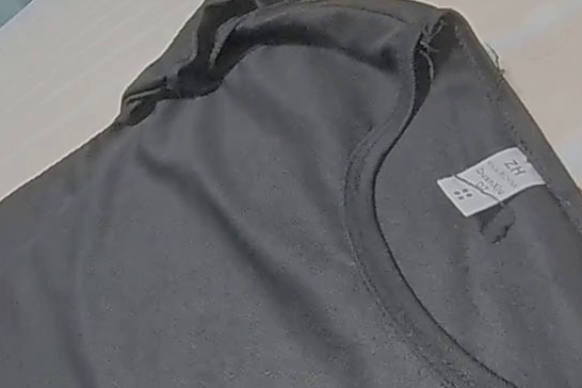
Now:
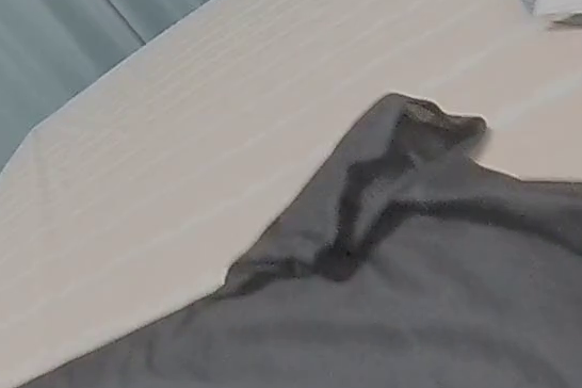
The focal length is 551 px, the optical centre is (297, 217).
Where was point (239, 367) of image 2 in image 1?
[114, 175]
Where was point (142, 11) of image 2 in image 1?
out of view
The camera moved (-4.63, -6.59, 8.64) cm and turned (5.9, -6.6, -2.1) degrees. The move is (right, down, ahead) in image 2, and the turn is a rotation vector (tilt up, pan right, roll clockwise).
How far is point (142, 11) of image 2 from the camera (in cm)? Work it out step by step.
Same point in image 1: out of view, so can't triangulate
Depth ≈ 146.5 cm
